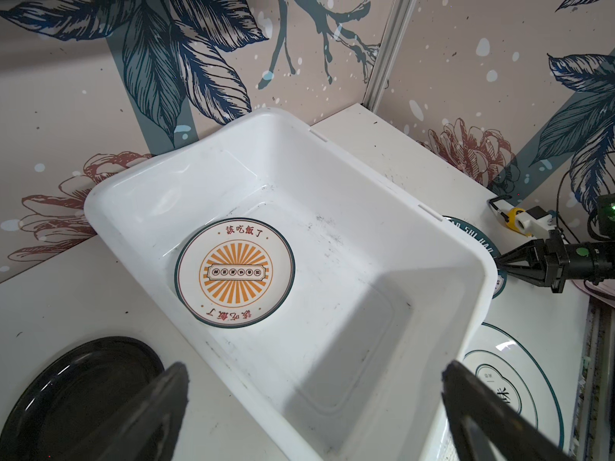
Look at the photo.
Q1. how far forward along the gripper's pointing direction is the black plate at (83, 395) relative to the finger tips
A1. around 5.0 in

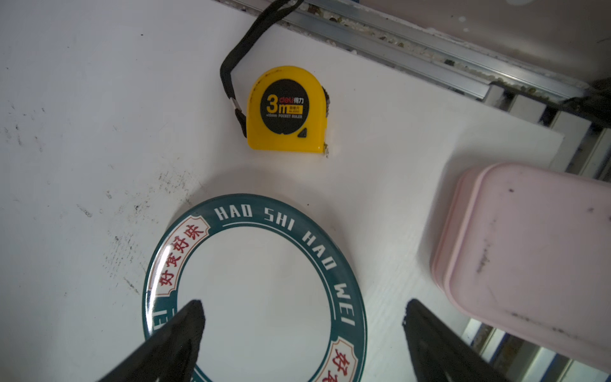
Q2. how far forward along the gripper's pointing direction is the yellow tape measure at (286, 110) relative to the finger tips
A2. around 3.6 in

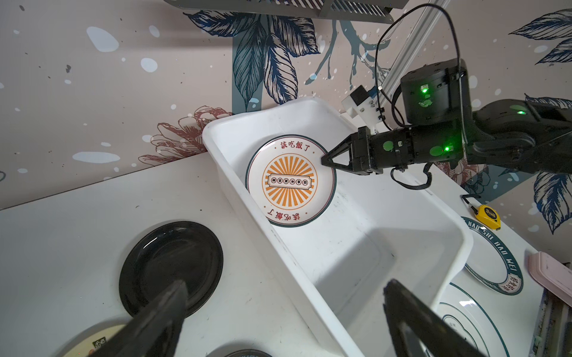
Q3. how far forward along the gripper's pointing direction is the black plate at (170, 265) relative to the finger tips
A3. around 7.1 in

